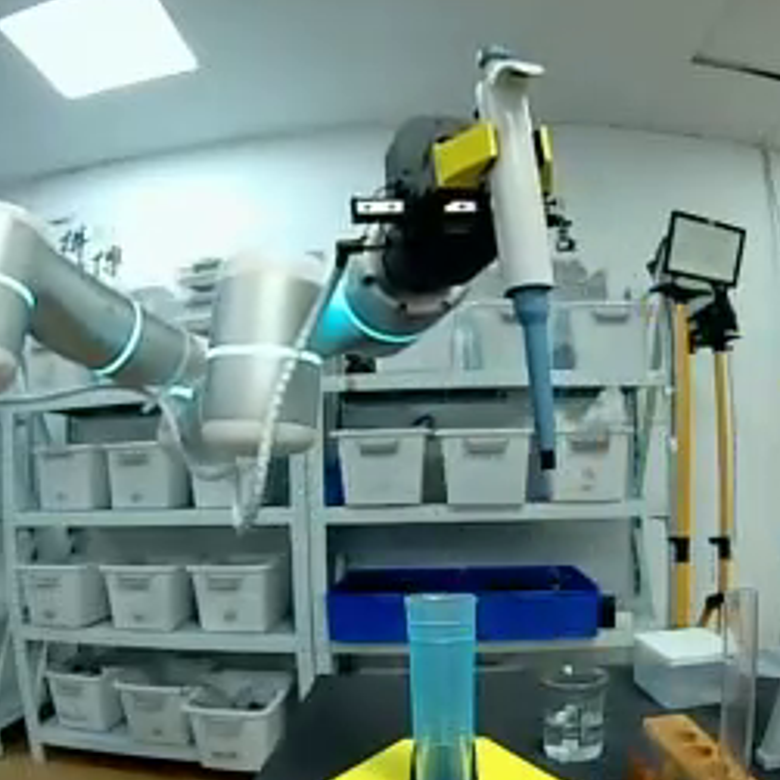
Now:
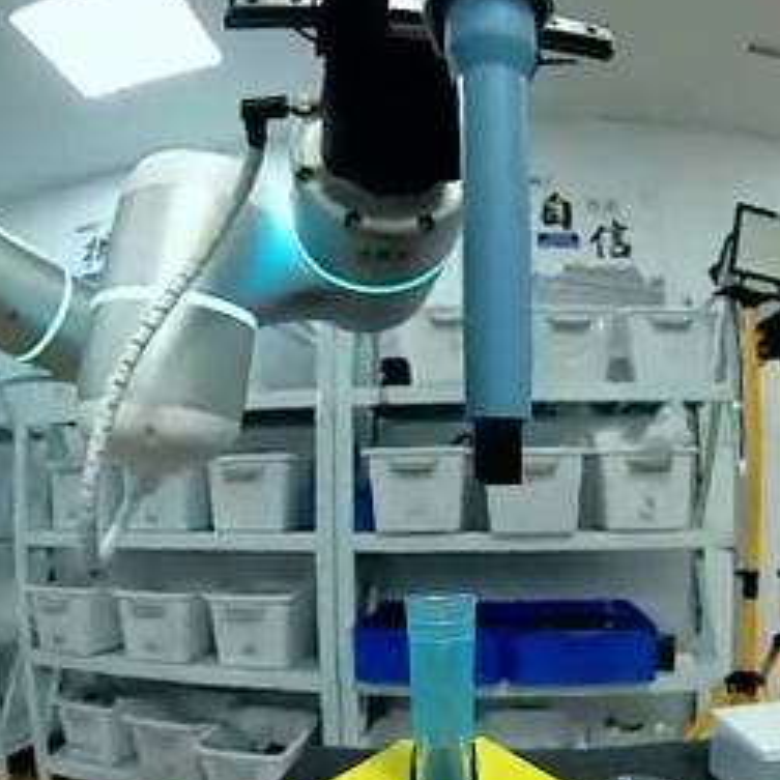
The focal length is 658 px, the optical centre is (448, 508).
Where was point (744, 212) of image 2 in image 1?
[678, 218]
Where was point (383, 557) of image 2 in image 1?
[351, 528]
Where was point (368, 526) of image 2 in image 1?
[337, 500]
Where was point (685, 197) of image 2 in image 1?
[627, 192]
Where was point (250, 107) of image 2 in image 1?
[341, 243]
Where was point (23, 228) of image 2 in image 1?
out of view
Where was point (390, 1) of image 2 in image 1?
[440, 215]
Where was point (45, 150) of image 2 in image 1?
[20, 146]
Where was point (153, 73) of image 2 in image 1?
[131, 77]
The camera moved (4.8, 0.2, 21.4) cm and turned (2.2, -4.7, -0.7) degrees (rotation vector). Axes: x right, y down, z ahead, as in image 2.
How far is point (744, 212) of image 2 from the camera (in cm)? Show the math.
In image 1: (678, 218)
Lens distortion: too large to triangulate
Depth ~ 146.5 cm
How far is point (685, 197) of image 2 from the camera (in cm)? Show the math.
In image 1: (627, 192)
Lens distortion: too large to triangulate
Depth ~ 232.2 cm
